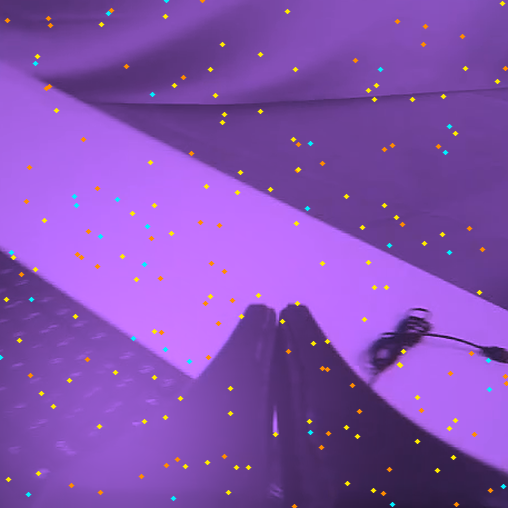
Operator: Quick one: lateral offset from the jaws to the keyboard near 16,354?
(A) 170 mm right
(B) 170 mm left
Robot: (B) 170 mm left
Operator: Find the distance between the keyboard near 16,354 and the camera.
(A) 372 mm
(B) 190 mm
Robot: (A) 372 mm
